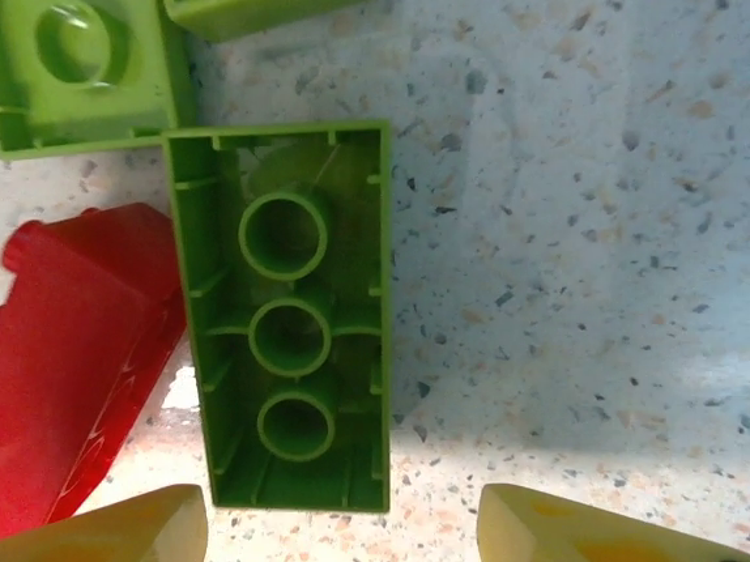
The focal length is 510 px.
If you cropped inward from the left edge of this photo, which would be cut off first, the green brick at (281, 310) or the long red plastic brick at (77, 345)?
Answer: The long red plastic brick.
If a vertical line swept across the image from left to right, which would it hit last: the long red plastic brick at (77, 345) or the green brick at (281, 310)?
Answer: The green brick.
